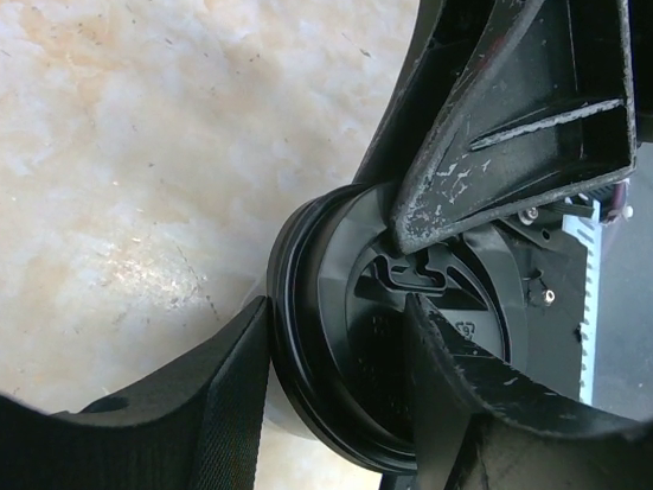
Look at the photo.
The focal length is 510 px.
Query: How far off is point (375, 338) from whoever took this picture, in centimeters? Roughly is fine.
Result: Close to 14 centimeters.
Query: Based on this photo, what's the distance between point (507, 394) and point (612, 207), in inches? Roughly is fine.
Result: 15 inches or so.
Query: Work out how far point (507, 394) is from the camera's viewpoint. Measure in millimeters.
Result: Roughly 78 millimeters from the viewpoint.
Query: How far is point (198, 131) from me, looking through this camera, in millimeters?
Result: That's 246 millimeters.
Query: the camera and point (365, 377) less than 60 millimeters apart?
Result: No.
